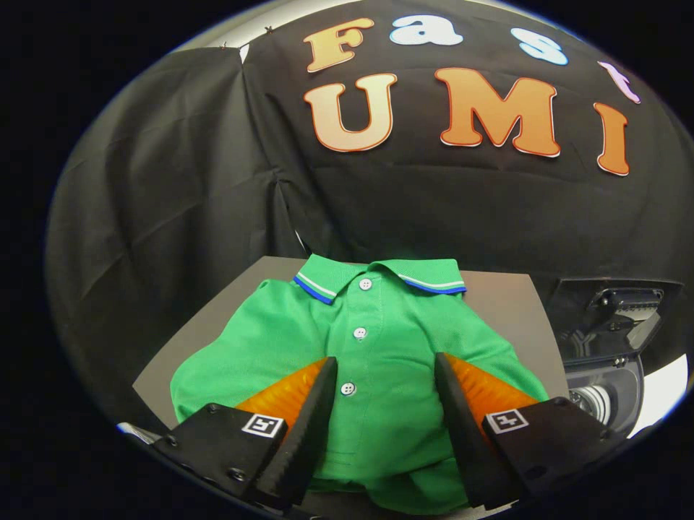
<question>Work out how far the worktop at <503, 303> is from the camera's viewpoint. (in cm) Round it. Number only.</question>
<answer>20</answer>
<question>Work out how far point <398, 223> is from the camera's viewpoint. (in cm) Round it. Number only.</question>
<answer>85</answer>
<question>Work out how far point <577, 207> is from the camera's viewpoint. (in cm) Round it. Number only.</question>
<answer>47</answer>
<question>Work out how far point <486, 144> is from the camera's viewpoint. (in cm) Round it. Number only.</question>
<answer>54</answer>
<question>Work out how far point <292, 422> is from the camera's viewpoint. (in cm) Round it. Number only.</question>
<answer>8</answer>
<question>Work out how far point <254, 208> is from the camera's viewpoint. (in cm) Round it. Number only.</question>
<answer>87</answer>
